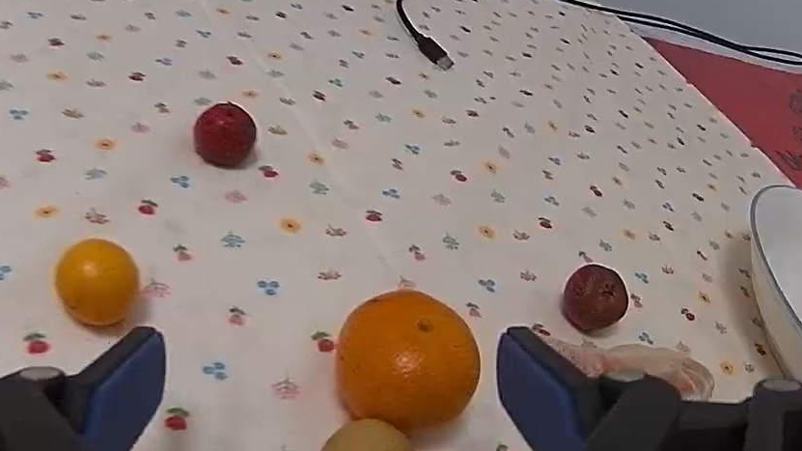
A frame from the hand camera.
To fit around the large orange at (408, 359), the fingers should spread 0.04 m.
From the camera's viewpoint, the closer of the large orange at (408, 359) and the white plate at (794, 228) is the large orange.
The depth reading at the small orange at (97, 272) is 0.19 m.
